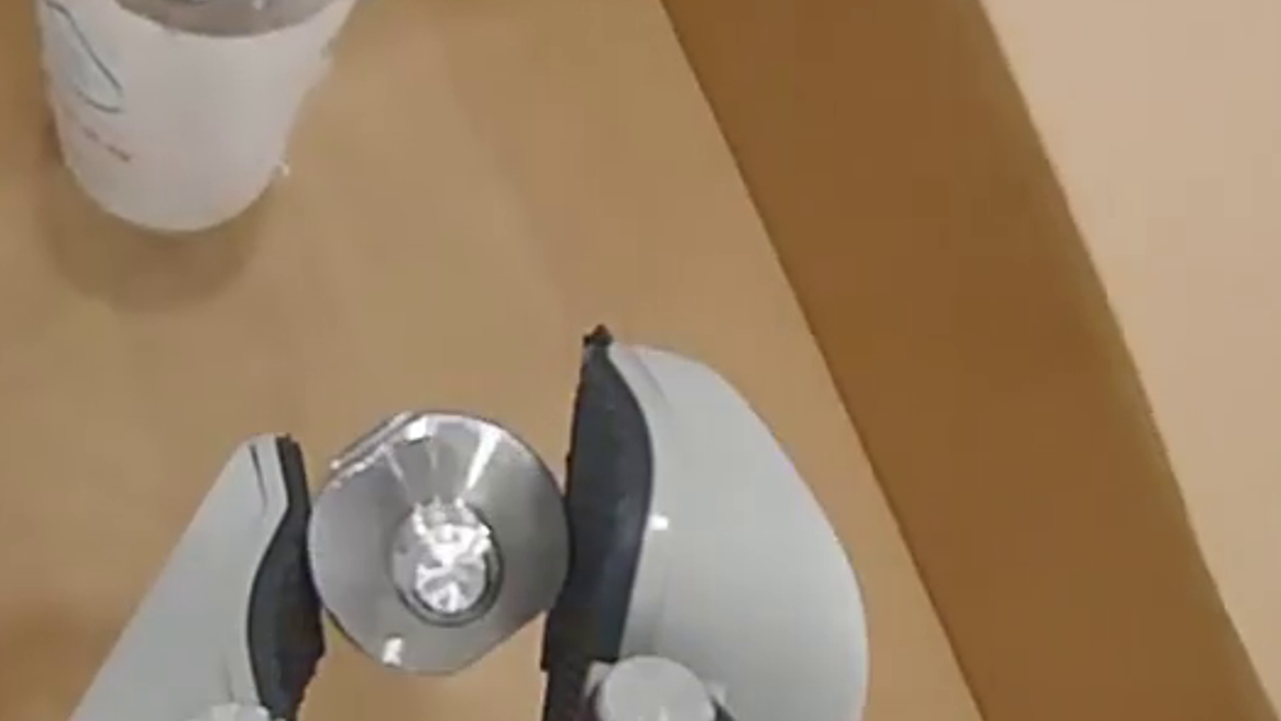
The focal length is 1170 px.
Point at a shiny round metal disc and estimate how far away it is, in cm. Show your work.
Pixel: (438, 521)
Edge pixels: (328, 613), (542, 463)
Size in the image = sqrt((542 - 328)^2 + (613 - 463)^2) = 261 px
Actual size: about 2.6 cm
Distance = focal length * actual size / size in the image = 1170 * 2.6 / 261 = 11.7 cm
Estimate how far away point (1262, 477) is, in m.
0.20
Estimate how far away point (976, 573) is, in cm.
22.8
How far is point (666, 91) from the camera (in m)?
0.23
